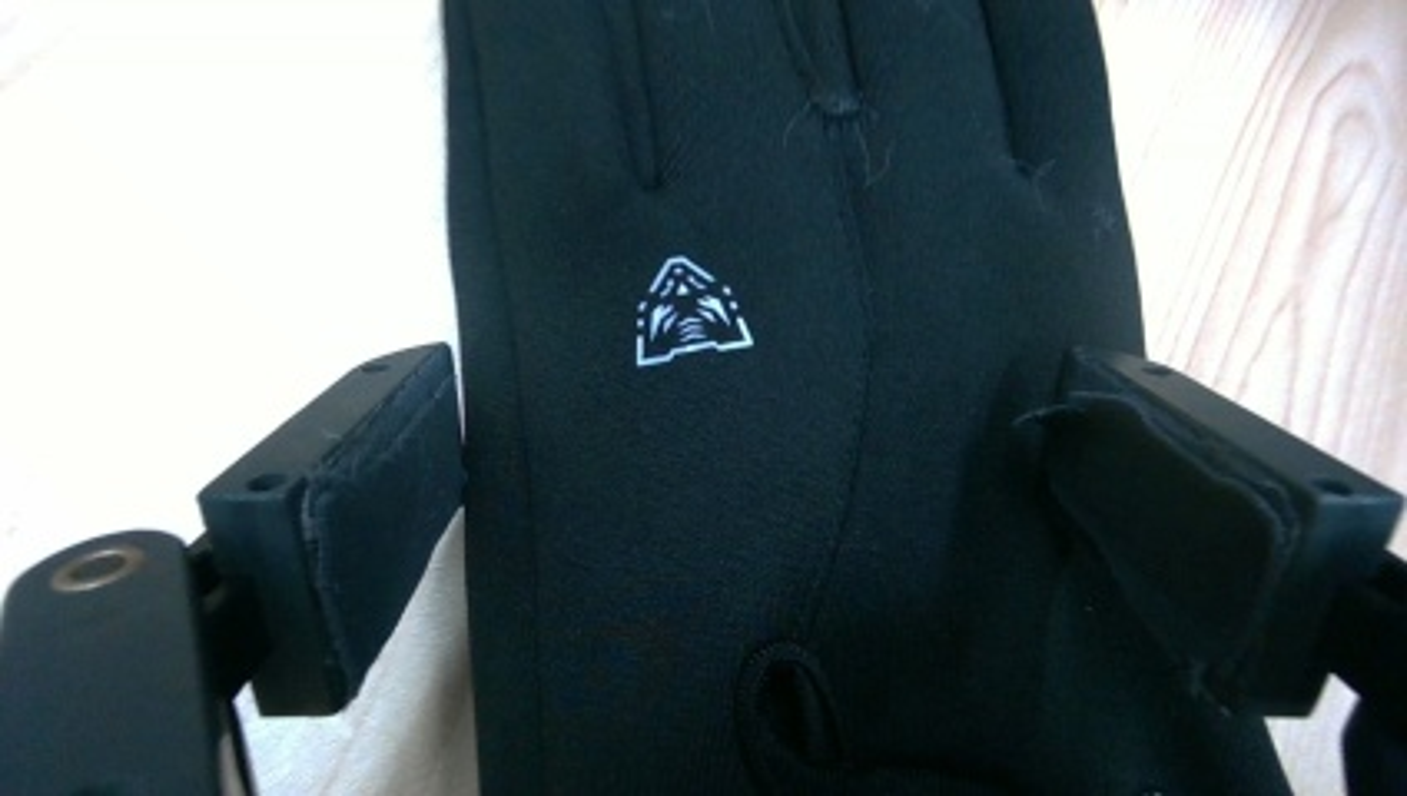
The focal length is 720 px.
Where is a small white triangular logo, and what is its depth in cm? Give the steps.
Location: (691, 323)
Endpoints: (677, 256), (695, 351)
Apparent size = sqrt((695 - 677)^2 + (351 - 256)^2) = 97 px
True size: about 1.5 cm
Distance from the camera = focal length * true size / apparent size = 720 * 1.5 / 97 = 11.1 cm
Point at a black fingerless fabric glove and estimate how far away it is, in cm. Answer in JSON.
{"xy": [788, 230], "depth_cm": 11.2}
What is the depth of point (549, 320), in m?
0.102
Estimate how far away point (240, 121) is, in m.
0.119
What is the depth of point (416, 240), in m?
0.113
